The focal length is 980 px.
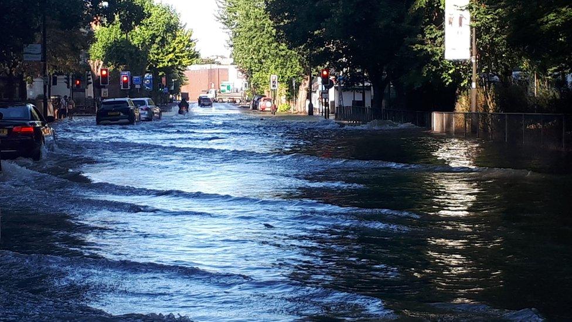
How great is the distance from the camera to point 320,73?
72500 mm

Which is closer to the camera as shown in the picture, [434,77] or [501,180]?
[501,180]

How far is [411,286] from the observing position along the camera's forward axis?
28.4 feet

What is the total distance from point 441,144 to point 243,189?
14421 millimetres

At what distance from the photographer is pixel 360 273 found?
9.36 metres

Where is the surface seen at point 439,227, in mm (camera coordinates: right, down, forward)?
(1956, 853, 12477)

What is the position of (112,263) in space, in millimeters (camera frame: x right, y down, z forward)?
(-1766, 1046, 9969)

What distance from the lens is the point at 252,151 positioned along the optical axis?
97.7 feet

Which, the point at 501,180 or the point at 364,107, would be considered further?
the point at 364,107

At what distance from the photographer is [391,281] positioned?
8.91m

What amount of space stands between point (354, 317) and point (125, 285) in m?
2.44

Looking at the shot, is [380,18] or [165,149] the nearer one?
[165,149]

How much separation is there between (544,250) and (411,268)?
1867mm

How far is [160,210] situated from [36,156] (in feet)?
30.7

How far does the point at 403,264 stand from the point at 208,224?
412cm

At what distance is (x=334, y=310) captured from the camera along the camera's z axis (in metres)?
7.68

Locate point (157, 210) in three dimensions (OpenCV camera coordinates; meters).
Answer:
(-1.95, 0.75, 14.89)

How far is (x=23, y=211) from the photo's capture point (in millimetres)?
14609

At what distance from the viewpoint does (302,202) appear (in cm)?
1571

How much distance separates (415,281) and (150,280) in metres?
2.44

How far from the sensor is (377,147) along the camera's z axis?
30.5 metres

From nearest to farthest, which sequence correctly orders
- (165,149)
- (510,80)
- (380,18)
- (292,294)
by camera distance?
(292,294)
(165,149)
(510,80)
(380,18)

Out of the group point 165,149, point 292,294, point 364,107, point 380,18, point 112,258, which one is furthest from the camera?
point 364,107
